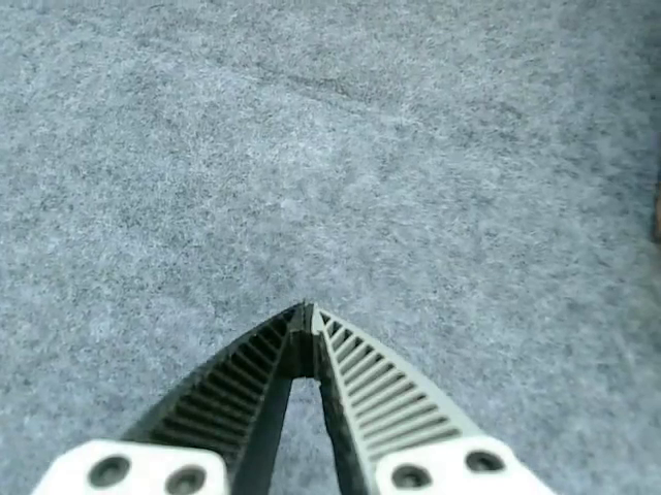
Prompt: Tell me the depth offset from the surface at x=635, y=366 to the surface at x=118, y=78. Report lengths in mm. A rough figure will do. Don't use digits.
Response: forty-eight millimetres

Prompt: Please give distance of the surface at x=288, y=267 from the surface at x=481, y=101. Report lengths in mm. A rough figure will do. Don't use digits.
Response: eighty-nine millimetres

Prompt: Seen from the camera, which is farther off, the surface at x=589, y=476 or the surface at x=481, y=101?
Response: the surface at x=481, y=101

